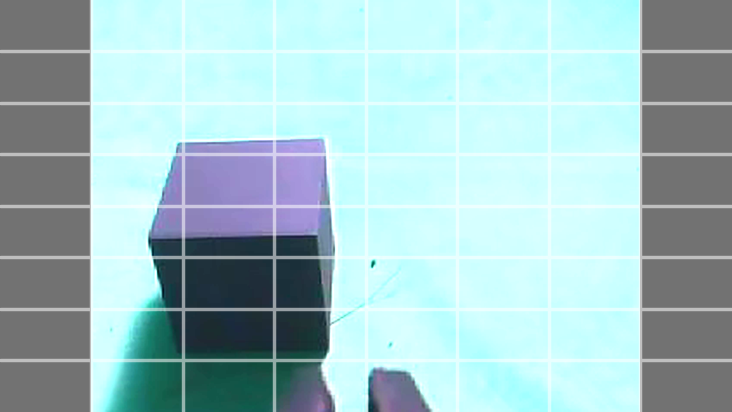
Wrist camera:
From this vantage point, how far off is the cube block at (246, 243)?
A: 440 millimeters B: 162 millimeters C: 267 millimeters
C: 267 millimeters
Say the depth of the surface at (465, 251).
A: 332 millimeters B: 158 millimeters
A: 332 millimeters
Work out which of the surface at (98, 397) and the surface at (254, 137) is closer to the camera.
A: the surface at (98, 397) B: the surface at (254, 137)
A: the surface at (98, 397)
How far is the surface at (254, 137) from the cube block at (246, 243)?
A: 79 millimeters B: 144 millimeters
B: 144 millimeters
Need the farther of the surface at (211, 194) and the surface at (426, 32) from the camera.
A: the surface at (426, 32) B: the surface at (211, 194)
A: the surface at (426, 32)
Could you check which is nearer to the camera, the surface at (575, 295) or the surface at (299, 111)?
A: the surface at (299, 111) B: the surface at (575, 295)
B: the surface at (575, 295)
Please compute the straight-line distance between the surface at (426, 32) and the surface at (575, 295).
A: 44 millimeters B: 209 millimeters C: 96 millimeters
B: 209 millimeters
